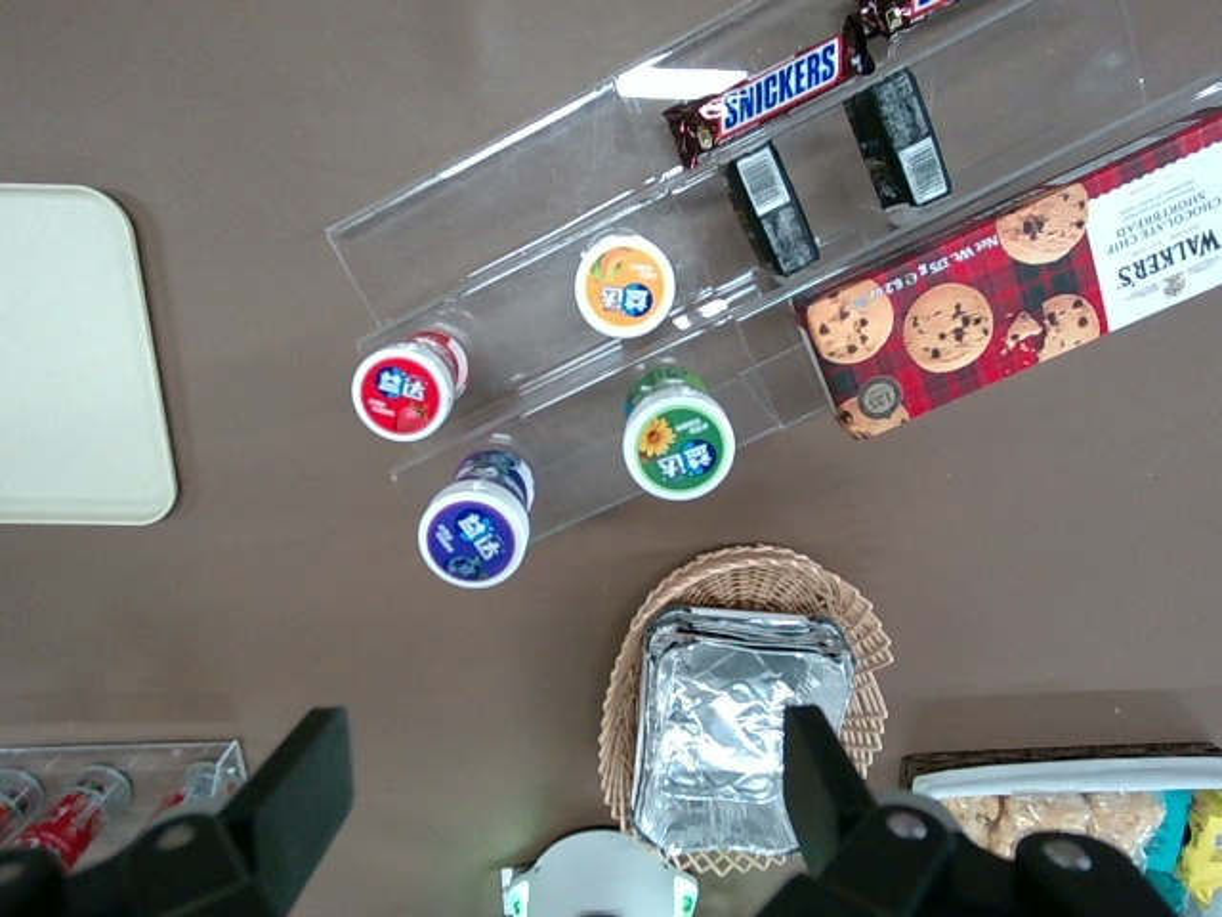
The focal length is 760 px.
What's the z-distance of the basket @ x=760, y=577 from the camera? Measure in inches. 24.1 inches from the camera.
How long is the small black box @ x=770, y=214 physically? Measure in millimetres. I'd say 66 millimetres.
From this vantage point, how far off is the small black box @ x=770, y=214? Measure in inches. It's 16.0 inches away.
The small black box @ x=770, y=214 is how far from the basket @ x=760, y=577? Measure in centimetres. Around 31.0 centimetres.
